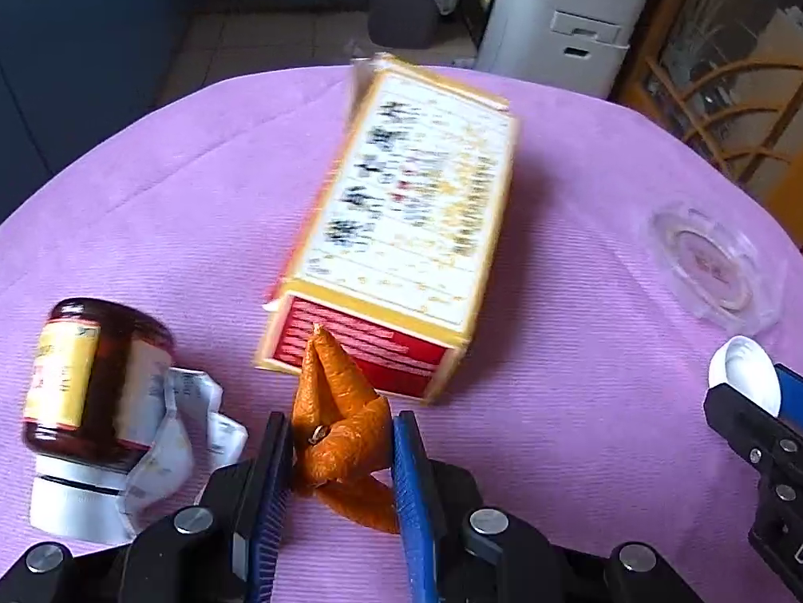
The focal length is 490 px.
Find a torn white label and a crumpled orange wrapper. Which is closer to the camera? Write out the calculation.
Torn white label: pixel (184, 439), depth ≈ 12.8 cm
Crumpled orange wrapper: pixel (344, 439), depth ≈ 10.8 cm
Comparison: 10.8 < 12.8
Closer: crumpled orange wrapper
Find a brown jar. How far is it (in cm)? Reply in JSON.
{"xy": [89, 391], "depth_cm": 11.6}
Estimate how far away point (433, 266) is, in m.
0.15
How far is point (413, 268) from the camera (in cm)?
15.0
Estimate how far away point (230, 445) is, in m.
0.13
